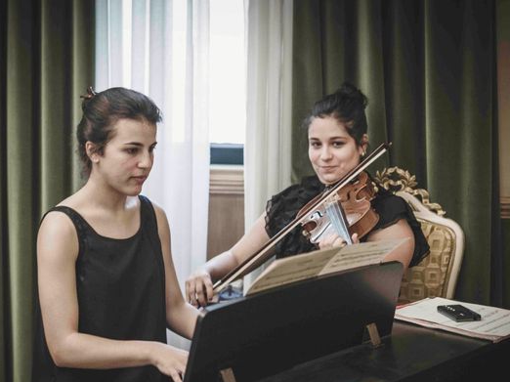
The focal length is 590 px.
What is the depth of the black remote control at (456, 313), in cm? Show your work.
Edges: (440, 314), (479, 314)
Physical span across the view ≈ 9.3 cm
Apparent span = 479 − 440 = 39 px
Depth = focal length × physical span / apparent span = 590 × 9.3 / 39 = 140.7 cm
